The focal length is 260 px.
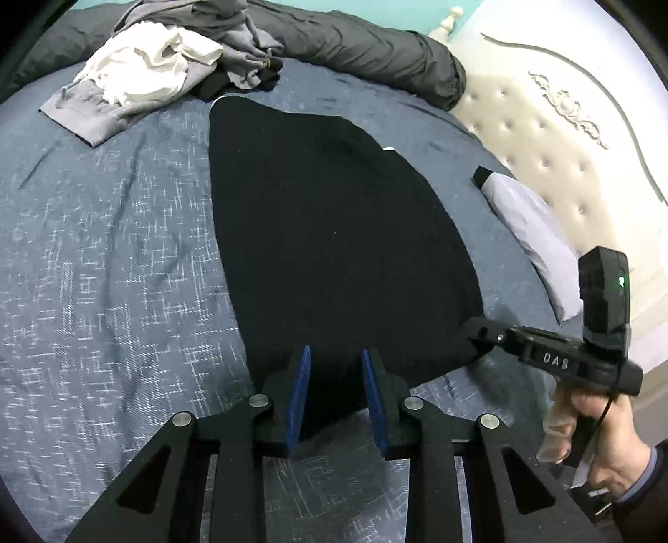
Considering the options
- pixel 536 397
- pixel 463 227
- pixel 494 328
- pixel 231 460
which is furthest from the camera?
pixel 463 227

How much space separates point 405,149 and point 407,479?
19.39 inches

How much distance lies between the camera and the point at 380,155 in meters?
0.25

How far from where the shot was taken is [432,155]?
47.3cm

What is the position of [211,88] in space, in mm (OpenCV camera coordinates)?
(-187, -298, 272)

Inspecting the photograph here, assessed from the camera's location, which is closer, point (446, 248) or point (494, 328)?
point (494, 328)

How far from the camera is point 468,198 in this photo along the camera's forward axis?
431 millimetres

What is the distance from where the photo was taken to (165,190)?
0.17 m

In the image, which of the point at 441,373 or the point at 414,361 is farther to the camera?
the point at 441,373

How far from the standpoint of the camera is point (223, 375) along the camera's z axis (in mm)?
138

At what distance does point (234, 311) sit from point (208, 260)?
0.04 m

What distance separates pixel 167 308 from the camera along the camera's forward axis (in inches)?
5.39

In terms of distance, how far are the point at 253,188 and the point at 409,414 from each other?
0.601ft

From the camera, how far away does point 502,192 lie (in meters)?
0.45

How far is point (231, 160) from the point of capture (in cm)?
19.2

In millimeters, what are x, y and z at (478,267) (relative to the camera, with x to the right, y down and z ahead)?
(195, -23, 313)

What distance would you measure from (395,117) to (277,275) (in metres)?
0.58
